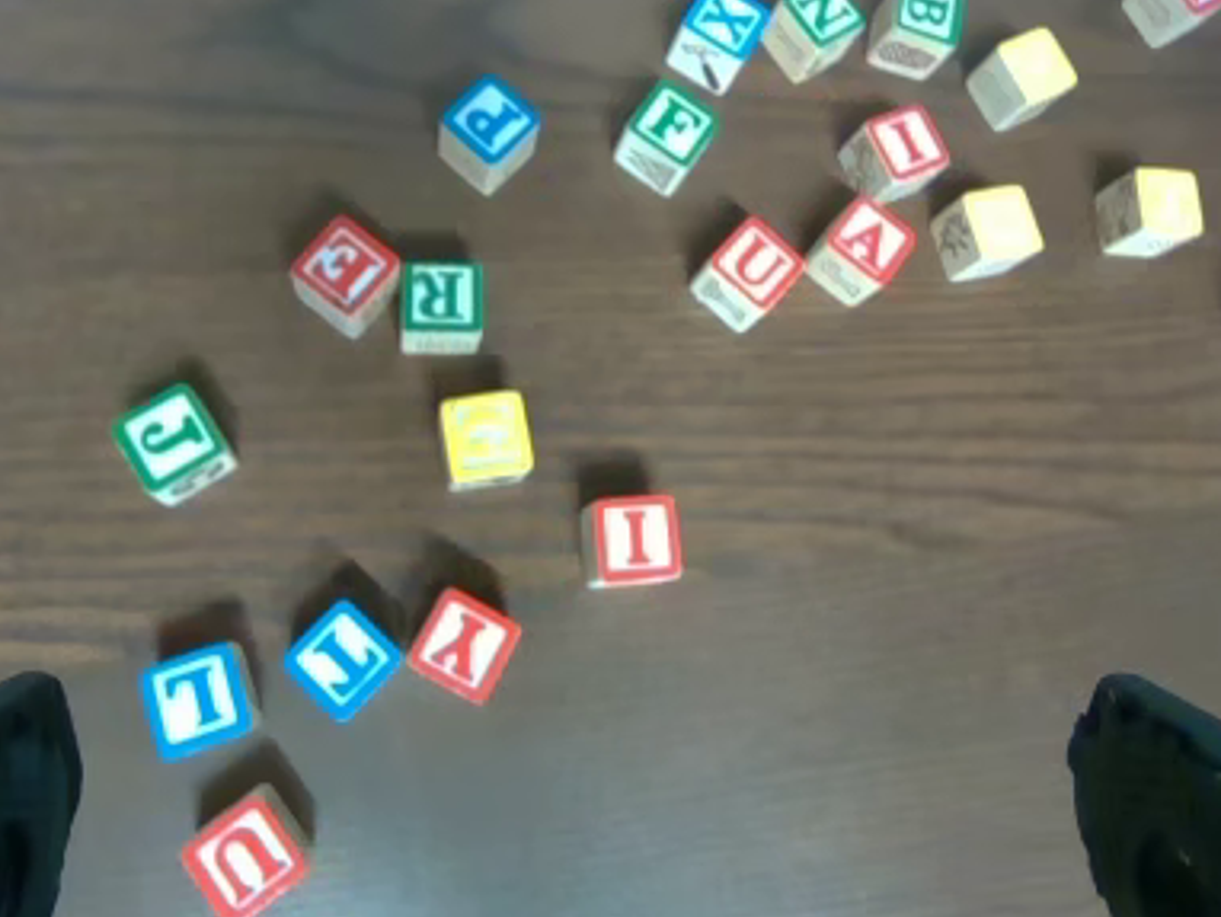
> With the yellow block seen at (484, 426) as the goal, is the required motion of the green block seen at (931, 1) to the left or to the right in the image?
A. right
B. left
B. left
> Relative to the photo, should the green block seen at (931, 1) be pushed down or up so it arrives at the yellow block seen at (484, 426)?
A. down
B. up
A. down
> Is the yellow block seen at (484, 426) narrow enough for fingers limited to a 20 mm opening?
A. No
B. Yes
A. No
